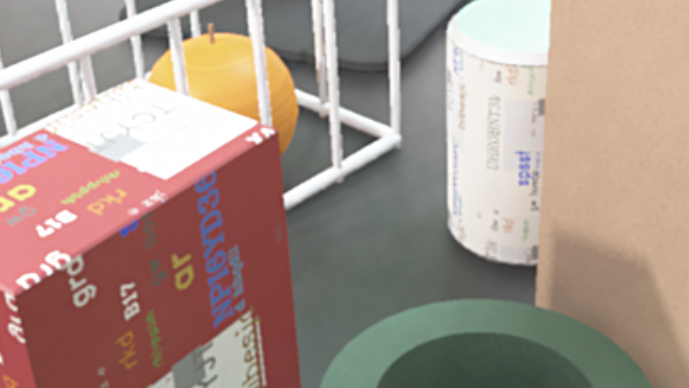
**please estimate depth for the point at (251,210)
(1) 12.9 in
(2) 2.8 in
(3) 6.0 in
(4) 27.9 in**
1

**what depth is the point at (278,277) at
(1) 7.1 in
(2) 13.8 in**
2

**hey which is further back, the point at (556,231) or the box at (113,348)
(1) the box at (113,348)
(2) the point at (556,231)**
2

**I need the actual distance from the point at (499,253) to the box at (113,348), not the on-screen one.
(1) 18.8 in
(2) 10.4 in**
2

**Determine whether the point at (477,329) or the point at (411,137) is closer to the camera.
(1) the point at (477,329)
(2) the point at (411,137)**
1

